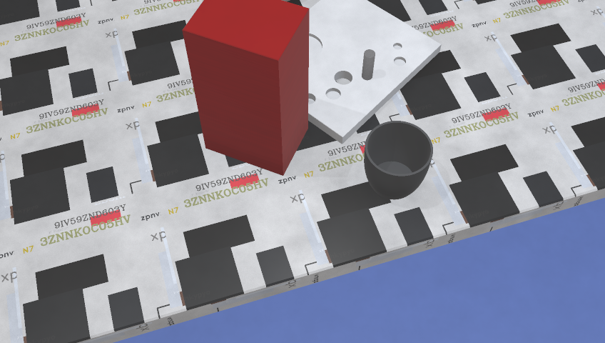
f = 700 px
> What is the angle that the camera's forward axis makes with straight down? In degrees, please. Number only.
34
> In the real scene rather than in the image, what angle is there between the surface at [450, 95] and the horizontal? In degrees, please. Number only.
0
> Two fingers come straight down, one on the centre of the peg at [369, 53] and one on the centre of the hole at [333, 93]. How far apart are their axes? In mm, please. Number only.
52
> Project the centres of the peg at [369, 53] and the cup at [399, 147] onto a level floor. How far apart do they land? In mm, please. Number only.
150
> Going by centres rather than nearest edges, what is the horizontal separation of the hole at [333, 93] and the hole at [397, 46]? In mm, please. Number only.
118
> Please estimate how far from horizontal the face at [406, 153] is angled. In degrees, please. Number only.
75
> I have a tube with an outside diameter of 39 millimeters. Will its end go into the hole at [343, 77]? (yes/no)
no
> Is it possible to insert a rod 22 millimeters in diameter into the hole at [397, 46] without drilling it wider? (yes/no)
no
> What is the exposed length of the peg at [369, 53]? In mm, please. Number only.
41
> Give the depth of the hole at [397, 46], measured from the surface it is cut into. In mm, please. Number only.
5
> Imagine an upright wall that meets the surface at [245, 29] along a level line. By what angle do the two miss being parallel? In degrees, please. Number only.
90
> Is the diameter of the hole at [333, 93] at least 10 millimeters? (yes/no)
yes
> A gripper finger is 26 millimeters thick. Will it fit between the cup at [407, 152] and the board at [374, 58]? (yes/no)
yes
